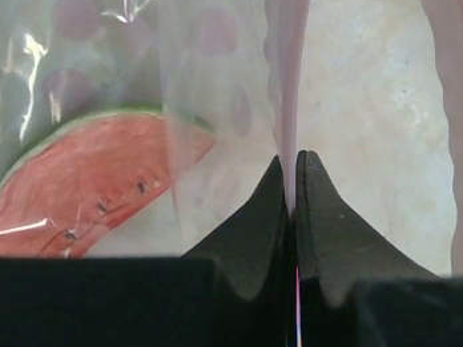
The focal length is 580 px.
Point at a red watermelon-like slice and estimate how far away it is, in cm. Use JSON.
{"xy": [89, 177], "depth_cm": 30.5}
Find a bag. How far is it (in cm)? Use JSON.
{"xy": [363, 87], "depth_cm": 34.9}
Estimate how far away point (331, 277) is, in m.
0.07
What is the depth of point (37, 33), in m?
0.31
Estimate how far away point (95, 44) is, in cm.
31.7
